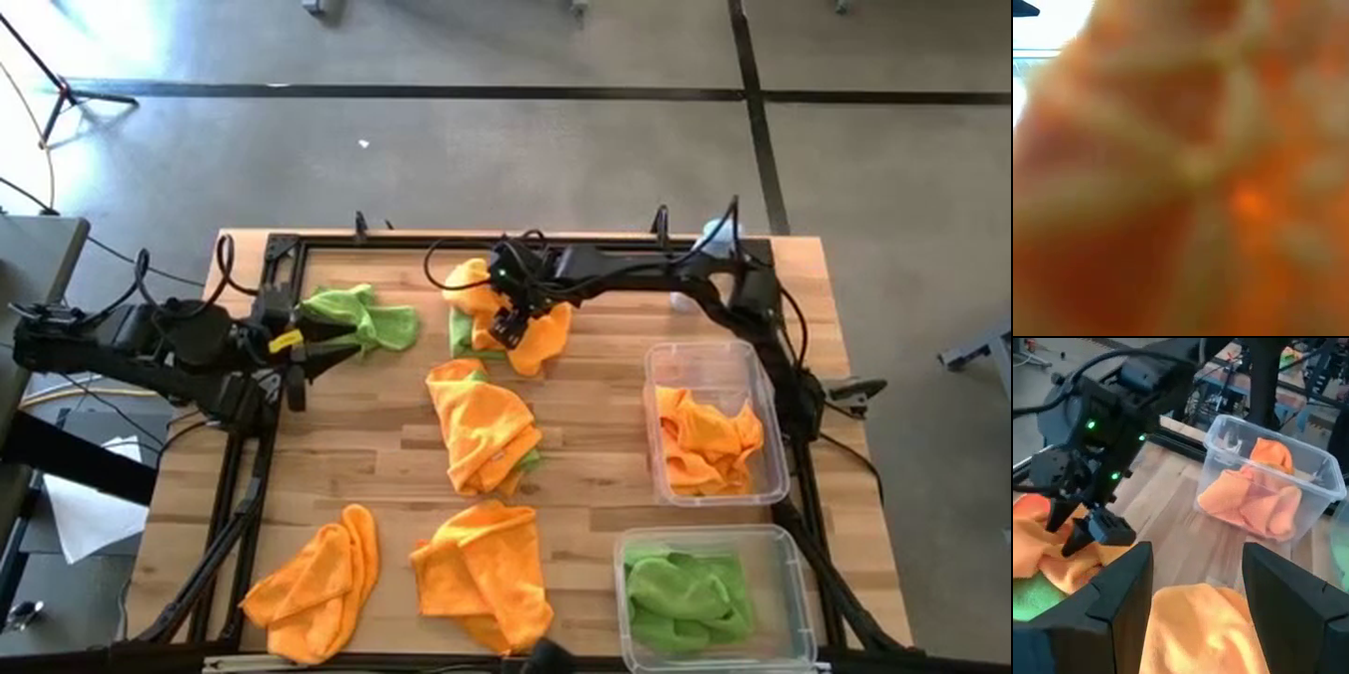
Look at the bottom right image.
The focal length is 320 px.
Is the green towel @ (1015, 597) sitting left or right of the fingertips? left
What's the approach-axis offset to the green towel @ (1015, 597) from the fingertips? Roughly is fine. 21 centimetres
